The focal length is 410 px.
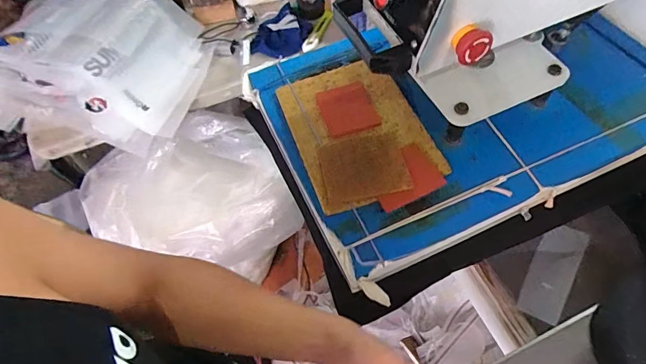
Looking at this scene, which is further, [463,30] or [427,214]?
[427,214]

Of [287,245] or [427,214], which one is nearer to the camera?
[427,214]

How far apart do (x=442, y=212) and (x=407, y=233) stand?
0.185 ft

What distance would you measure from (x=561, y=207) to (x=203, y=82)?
81.8 centimetres

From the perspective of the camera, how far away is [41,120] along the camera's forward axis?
3.150 feet

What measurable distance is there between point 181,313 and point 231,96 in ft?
2.307

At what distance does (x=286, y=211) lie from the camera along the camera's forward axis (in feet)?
3.530

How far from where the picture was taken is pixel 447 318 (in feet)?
3.603

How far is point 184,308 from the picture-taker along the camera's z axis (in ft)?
1.358

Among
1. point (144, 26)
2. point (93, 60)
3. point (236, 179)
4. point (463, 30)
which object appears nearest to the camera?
point (463, 30)

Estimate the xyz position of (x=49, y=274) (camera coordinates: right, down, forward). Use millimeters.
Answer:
(-184, 62, 276)

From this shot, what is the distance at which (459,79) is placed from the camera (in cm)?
59.8

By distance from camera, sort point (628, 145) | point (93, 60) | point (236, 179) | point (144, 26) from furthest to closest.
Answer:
point (236, 179) → point (144, 26) → point (93, 60) → point (628, 145)

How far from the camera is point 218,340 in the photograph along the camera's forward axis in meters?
0.440

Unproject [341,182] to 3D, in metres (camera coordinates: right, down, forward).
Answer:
(0.026, 0.001, 0.570)

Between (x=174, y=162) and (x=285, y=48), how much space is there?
0.460 m

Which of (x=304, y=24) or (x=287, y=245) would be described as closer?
(x=304, y=24)

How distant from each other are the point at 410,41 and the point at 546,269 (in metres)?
0.451

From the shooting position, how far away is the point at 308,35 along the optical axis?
1.054 metres

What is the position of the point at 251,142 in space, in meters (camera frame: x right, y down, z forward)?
(-0.203, -0.111, 1.165)

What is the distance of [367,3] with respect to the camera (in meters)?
0.514

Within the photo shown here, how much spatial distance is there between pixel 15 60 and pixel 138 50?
25.2 cm

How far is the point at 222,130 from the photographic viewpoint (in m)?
1.163
